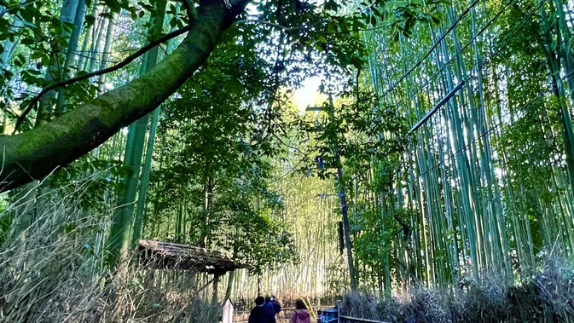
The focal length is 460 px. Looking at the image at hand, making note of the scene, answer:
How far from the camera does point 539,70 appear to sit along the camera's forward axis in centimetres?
646

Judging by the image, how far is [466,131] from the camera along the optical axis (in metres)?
7.78

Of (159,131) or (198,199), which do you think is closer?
(159,131)

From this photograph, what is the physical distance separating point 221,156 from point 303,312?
3.77 m

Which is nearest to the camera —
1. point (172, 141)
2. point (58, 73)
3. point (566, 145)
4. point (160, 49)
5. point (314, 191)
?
point (58, 73)

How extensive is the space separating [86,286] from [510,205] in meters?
7.90

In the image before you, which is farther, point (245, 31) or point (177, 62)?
point (245, 31)

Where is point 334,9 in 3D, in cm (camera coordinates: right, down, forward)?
(34, -105, 323)

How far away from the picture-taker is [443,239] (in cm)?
972

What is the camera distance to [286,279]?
921 inches

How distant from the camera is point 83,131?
1.76 m

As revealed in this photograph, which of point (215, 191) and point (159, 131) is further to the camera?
point (215, 191)

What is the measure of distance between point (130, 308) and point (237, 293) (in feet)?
68.3

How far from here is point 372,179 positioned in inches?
554

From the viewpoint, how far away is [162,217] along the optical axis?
12163 millimetres

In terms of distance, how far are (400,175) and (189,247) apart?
6.37m

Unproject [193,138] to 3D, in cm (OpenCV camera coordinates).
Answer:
(-138, -34, 724)

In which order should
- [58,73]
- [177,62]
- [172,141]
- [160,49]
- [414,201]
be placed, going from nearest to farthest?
[177,62] < [58,73] < [160,49] < [172,141] < [414,201]

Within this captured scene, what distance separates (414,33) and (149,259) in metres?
7.61

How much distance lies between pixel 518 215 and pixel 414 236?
349 centimetres

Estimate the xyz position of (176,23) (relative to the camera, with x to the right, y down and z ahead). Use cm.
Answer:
(-66, -84, 294)

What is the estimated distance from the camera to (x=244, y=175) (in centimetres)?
1124

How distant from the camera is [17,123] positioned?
2.23 m
